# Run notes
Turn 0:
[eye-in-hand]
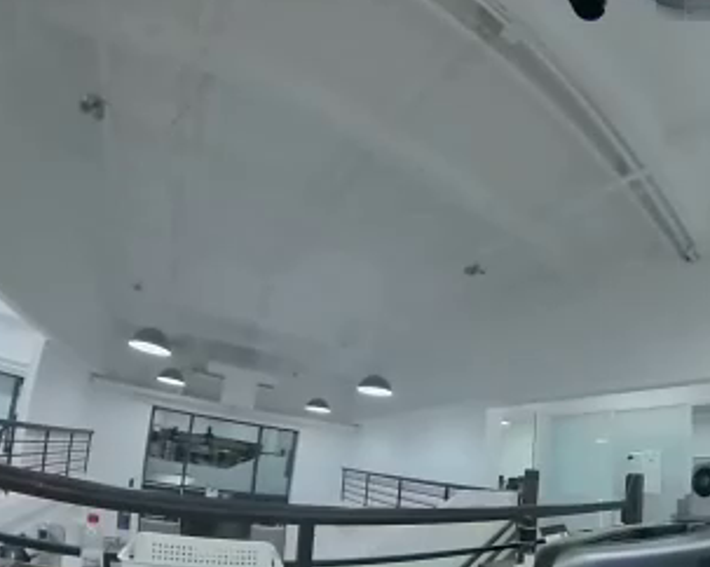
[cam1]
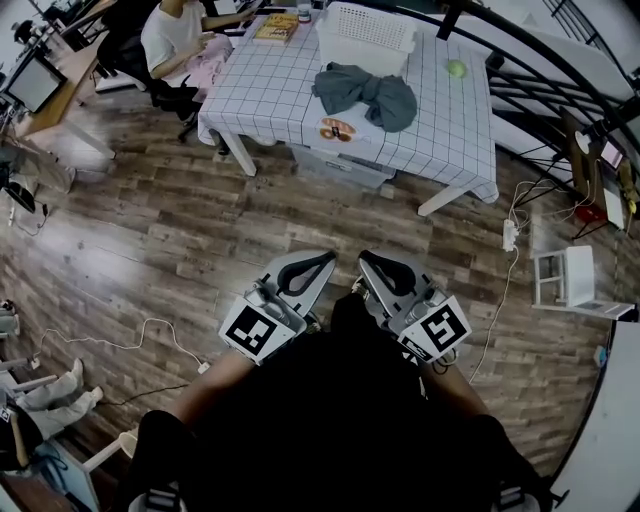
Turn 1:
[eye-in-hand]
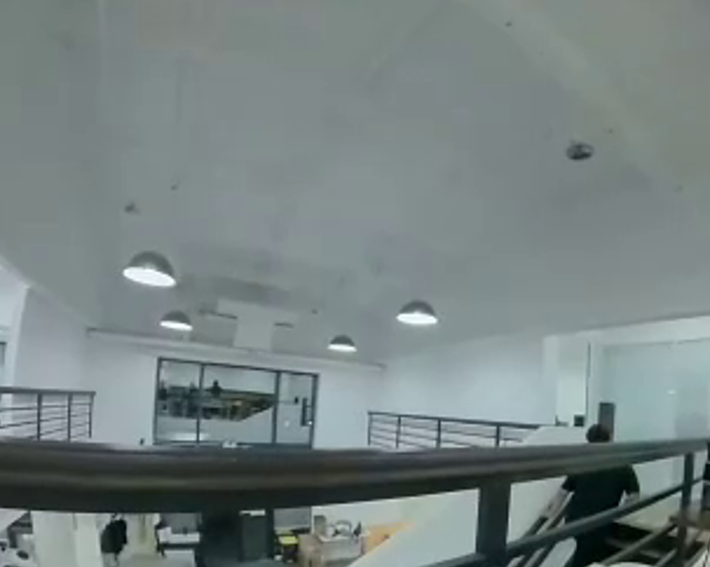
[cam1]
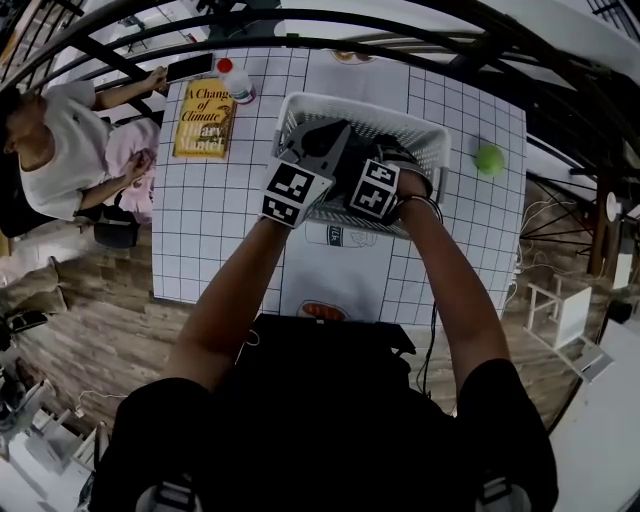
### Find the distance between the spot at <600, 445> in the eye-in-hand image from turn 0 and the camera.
about 3.98 m

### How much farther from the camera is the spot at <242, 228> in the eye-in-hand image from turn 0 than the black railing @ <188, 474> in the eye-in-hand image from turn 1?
3.91 m

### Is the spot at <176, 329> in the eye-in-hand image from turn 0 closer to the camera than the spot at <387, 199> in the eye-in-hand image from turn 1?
no

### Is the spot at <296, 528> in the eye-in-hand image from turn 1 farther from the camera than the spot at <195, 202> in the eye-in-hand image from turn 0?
yes

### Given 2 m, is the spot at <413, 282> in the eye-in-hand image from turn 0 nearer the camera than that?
no

